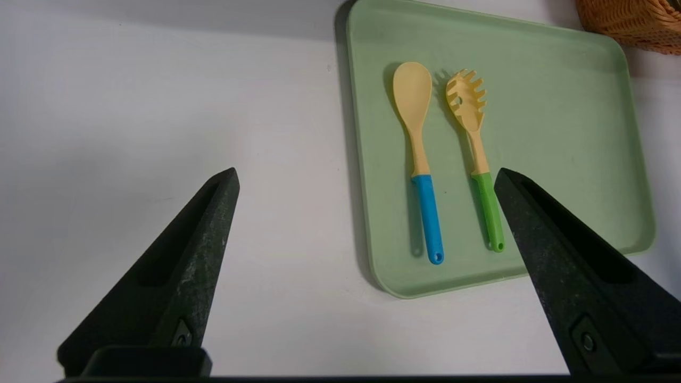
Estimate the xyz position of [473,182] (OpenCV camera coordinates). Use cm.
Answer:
(13.2, -0.7, 33.2)

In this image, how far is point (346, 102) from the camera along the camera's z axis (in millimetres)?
298

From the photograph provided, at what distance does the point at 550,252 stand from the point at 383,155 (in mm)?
218

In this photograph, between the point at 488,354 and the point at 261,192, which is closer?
the point at 261,192

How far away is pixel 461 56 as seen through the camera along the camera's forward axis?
348 mm

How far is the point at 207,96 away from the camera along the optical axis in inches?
10.22

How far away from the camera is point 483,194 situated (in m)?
0.32

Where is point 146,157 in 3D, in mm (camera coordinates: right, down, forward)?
(-134, -22, 241)

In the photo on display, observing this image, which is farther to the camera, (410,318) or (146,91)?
(410,318)

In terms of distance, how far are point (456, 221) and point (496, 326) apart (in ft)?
0.35

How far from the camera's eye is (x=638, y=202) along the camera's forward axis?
414 millimetres

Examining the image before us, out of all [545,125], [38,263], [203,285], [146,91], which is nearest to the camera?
[203,285]

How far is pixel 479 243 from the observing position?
12.81 inches

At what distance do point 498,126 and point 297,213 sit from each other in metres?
0.23

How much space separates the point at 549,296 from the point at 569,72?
0.41 m

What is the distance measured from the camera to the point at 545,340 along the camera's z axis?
1.114 feet

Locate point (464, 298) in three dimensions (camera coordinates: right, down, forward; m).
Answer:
(0.117, 0.100, 0.314)

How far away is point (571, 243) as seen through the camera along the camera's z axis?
3.35 inches

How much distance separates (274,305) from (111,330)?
20.2 centimetres

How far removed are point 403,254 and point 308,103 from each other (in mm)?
151

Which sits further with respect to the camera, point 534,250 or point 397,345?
point 397,345

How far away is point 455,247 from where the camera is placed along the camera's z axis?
1.035 ft

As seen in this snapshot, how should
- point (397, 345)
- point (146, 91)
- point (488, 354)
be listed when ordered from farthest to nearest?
point (488, 354), point (397, 345), point (146, 91)
